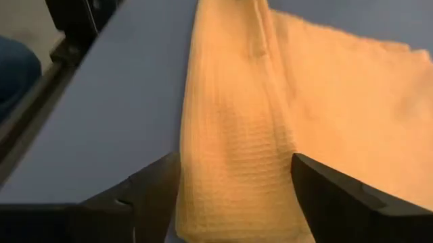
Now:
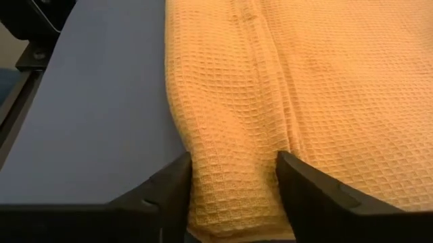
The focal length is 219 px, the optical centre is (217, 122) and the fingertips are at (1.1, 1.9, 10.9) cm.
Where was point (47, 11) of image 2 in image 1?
[94, 14]
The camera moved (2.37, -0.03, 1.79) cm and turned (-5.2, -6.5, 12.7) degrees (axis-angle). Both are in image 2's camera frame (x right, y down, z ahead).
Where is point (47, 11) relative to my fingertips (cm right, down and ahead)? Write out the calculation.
Same point in image 1: (94, 14)
Lens distortion: small
Corrected for the turn = (94, 14) rotated by (5.2, 6.5, -12.7) degrees = (98, 23)
Disparity in x = 98 - 47 = 51 px
Pixels from centre = 98 - 217 = -119 px
Depth = (focal length * move right - pixels from centre * move ahead) / disparity = (219 * 2.37 - (-119) * 1.79) / 51 = (519.03 - (-213.01)) / 51 = 732.04 / 51 = 14.4 cm
Right of the camera: about -11.3 cm
Down from the camera: about -7.5 cm
From the fingertips = (right, down, depth) - fingertips = (-11.3, -7.5, 14.4) - (1.1, 1.9, 10.9) = (-12.4, -9.4, 3.5) cm
Between the fingers? no
